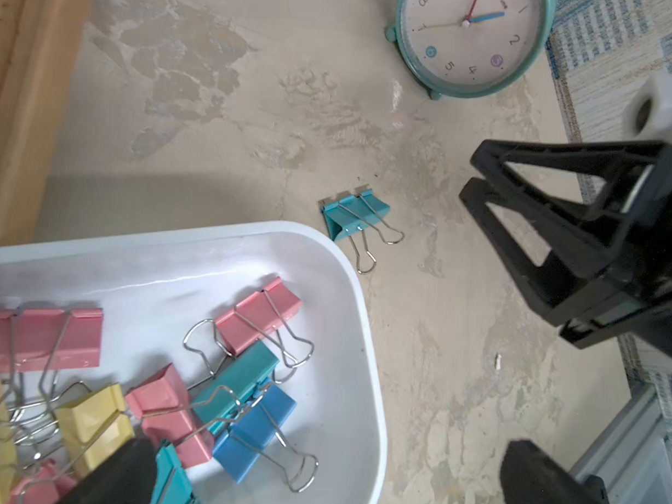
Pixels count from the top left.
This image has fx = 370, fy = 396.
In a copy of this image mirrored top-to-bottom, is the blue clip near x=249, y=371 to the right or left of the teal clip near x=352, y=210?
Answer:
left
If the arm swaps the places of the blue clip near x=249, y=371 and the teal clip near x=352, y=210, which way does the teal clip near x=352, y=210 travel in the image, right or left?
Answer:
left
